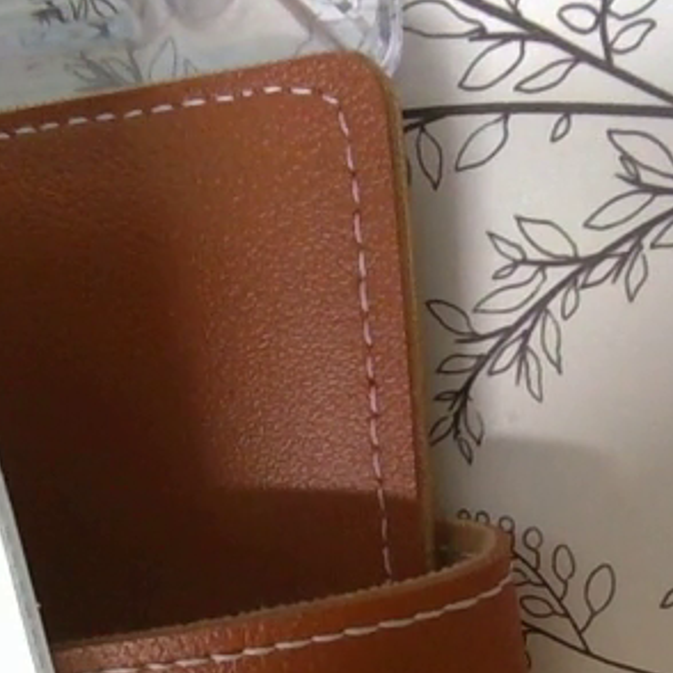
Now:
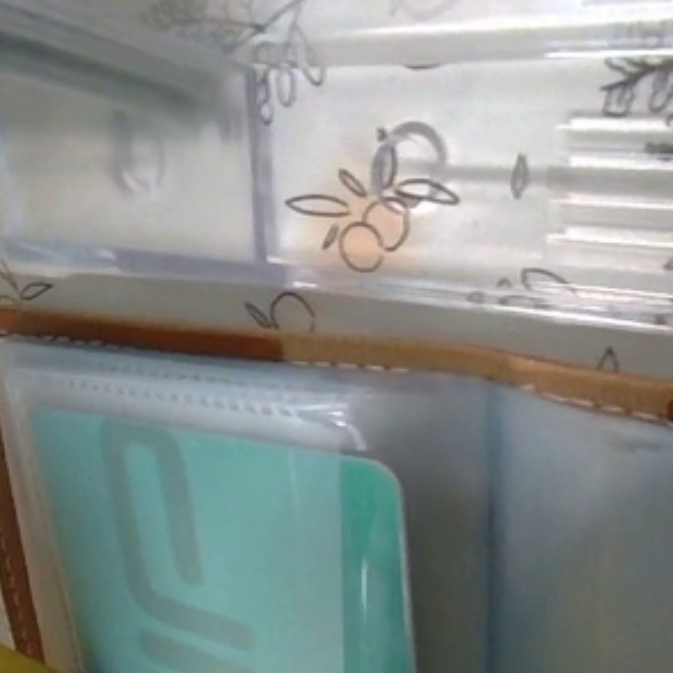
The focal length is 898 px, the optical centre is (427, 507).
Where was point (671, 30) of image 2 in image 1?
out of view
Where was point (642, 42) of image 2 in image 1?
out of view
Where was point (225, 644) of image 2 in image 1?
out of view
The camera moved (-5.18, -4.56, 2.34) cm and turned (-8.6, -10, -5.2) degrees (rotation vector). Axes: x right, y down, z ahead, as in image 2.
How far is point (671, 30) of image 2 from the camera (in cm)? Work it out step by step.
Same point in image 1: out of view, so can't triangulate
Depth ≈ 6.8 cm
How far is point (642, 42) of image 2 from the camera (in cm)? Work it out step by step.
Same point in image 1: out of view, so can't triangulate
Depth ≈ 6.9 cm
